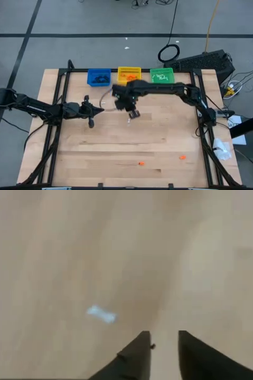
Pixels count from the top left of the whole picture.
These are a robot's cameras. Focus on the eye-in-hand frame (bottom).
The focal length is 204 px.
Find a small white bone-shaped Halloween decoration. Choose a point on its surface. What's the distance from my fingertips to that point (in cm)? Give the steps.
Where the fingertips would meet: at (162, 338), depth ≈ 10.9 cm
Small white bone-shaped Halloween decoration: at (101, 314), depth ≈ 20.1 cm
Ahead = object depth − fingertip depth = 20.1 − 10.9 = 9.2 cm
Right of the fingertips ≈ -5.2 cm
Down from the fingertips ≈ -0.8 cm
Straight-line distance = √(ahead² + right² + down²) = √(9.2² + (-5.2)² + (-0.8)²) = 10.6 cm
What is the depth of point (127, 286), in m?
0.20
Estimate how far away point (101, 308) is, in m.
0.20
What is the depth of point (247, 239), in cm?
19.5
